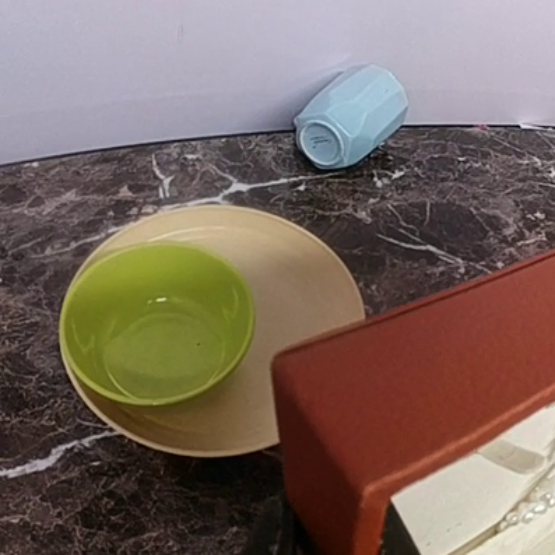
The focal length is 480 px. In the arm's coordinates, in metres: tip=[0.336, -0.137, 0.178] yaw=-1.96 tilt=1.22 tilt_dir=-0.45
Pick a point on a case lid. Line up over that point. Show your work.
Case lid: pixel (396, 394)
Spot straight below the gripper: (329, 514)
Error right in the image ≈ 0.002 m
Error up in the image ≈ 0.004 m
Image right, in the arm's axes = (cos(yaw), sin(yaw)) = (cos(-1.96), sin(-1.96)) = (-0.379, -0.925)
Image up, in the arm's axes = (-sin(yaw), cos(yaw)) = (0.925, -0.379)
Move = error right · image right + error up · image up = 0.002 · (-0.379, -0.925) + 0.004 · (0.925, -0.379) = (0.003, -0.003) m
New position = tip + move = (0.336, -0.137) + (0.003, -0.003) = (0.339, -0.140) m
Length of the move = √(0.003² + (-0.003)²) = 0.004 m
Lined up to begin with (within 0.02 m)? 0.004 < 0.02, so yes
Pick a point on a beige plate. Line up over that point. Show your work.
Beige plate: pixel (306, 294)
Spot straight below the gripper: (329, 514)
Error right in the image ≈ 0.012 m (measured in the arm's xy plane; from this camera angle, the point appears left of the landing spot)
Error up in the image ≈ 0.197 m
Image right, in the arm's axes = (cos(yaw), sin(yaw)) = (cos(-1.96), sin(-1.96)) = (-0.379, -0.925)
Image up, in the arm's axes = (-sin(yaw), cos(yaw)) = (0.925, -0.379)
Move = error right · image right + error up · image up = 0.012 · (-0.379, -0.925) + 0.197 · (0.925, -0.379) = (0.178, -0.086) m
New position = tip + move = (0.336, -0.137) + (0.178, -0.086) = (0.514, -0.223) m
Length of the move = √(0.178² + (-0.086)²) = 0.198 m
Lined up to begin with (within 0.02 m)? 0.198 ≥ 0.02, so no
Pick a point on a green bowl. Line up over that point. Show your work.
Green bowl: pixel (157, 318)
Spot straight below the gripper: (329, 514)
Error right in the image ≈ -0.086 m
Error up in the image ≈ 0.157 m
Image right, in the arm's axes = (cos(yaw), sin(yaw)) = (cos(-1.96), sin(-1.96)) = (-0.379, -0.925)
Image up, in the arm's axes = (-sin(yaw), cos(yaw)) = (0.925, -0.379)
Move = error right · image right + error up · image up = -0.086 · (-0.379, -0.925) + 0.157 · (0.925, -0.379) = (0.178, 0.020) m
New position = tip + move = (0.336, -0.137) + (0.178, 0.020) = (0.514, -0.117) m
Length of the move = √(0.178² + 0.020²) = 0.179 m
Lined up to begin with (within 0.02 m)? 0.179 ≥ 0.02, so no
